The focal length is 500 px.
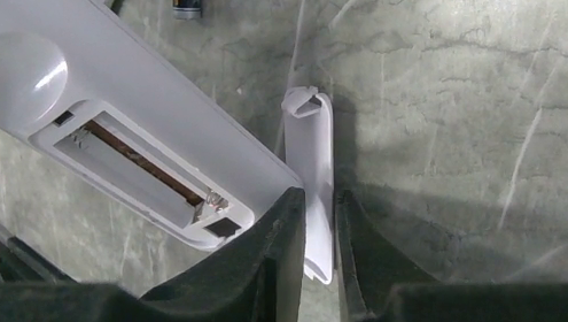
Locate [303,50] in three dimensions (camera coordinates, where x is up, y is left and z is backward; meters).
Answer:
(0.034, -0.006, -0.151)

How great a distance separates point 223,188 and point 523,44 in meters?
0.08

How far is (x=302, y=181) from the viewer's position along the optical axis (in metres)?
0.15

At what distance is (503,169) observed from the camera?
11.2 cm

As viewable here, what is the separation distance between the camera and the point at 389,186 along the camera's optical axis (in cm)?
14.0

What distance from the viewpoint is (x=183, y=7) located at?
178 mm

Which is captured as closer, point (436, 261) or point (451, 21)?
point (451, 21)

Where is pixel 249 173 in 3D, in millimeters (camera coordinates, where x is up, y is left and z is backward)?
(-3, 9, -141)

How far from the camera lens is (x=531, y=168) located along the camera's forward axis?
0.351 ft

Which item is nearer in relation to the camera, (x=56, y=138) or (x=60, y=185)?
(x=56, y=138)

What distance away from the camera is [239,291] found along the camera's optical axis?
7.4cm

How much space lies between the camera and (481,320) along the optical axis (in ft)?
0.10

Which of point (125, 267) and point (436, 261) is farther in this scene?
point (125, 267)

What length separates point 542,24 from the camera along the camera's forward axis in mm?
98

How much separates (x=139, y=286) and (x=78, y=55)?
0.20 meters

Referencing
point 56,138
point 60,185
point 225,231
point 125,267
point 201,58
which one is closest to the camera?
point 56,138

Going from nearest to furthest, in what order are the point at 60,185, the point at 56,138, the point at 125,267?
1. the point at 56,138
2. the point at 125,267
3. the point at 60,185

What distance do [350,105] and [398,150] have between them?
0.066 feet

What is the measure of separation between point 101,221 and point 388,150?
223 millimetres

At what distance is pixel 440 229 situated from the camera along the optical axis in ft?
0.43

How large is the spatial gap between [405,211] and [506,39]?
5.5 centimetres

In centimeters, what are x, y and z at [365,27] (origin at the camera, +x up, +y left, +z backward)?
(3.6, -2.2, -13.2)

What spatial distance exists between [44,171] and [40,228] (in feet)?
0.20
